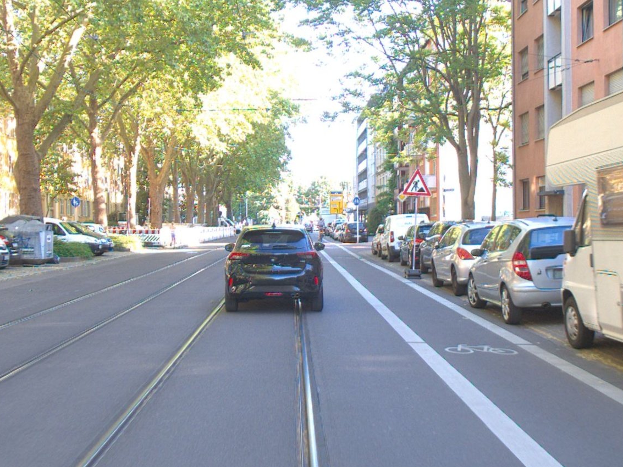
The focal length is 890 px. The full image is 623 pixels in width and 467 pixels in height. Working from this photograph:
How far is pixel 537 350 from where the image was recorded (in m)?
10.9

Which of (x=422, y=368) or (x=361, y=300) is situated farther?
(x=361, y=300)

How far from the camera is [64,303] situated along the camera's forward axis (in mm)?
17230

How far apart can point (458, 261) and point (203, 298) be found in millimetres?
5567

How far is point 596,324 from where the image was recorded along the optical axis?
35.5ft

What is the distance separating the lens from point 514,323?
13.8 m

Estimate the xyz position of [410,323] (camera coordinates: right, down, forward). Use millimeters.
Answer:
(1507, 1313, 13538)

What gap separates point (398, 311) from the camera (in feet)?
50.4

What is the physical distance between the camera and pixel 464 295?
18988 mm

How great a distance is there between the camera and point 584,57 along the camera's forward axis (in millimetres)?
32490

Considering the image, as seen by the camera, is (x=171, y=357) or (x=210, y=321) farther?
(x=210, y=321)

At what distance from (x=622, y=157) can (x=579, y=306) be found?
267 centimetres

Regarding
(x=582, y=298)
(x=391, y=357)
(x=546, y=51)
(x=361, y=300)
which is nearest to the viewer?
(x=391, y=357)

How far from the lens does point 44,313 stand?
1537cm

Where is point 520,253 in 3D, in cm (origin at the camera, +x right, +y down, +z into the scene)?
(327, 29, 1387)

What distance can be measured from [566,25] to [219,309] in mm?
23293

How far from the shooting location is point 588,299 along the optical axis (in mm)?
10894

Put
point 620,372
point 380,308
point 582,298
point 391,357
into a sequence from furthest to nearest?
1. point 380,308
2. point 582,298
3. point 391,357
4. point 620,372

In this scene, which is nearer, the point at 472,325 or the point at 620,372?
the point at 620,372

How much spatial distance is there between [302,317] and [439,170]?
50498 mm

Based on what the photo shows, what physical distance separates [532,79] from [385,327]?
2898 centimetres

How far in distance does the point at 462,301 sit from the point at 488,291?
1938mm

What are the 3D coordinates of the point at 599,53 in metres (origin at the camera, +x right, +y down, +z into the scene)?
(10.07, -5.99, 30.92)
